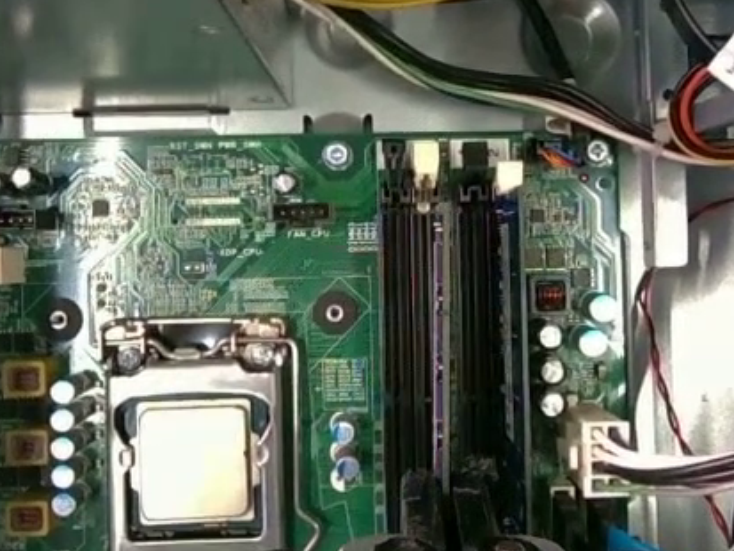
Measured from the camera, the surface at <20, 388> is 19.3 cm away.
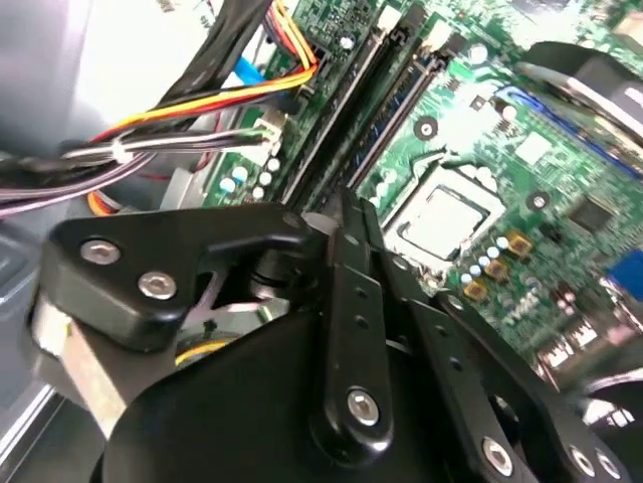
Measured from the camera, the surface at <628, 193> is 20.8 cm away.
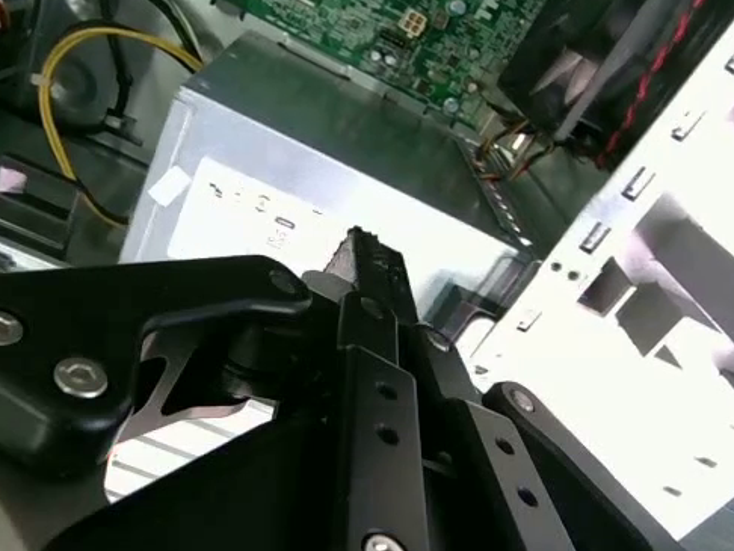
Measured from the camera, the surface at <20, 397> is 6.6 cm away.
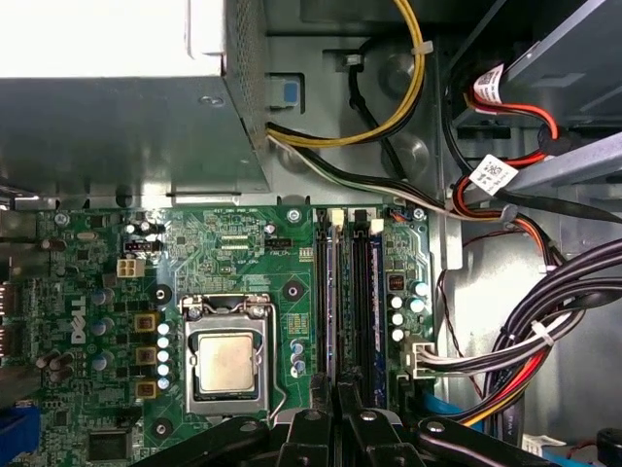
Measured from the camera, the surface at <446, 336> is 23.3 cm away.
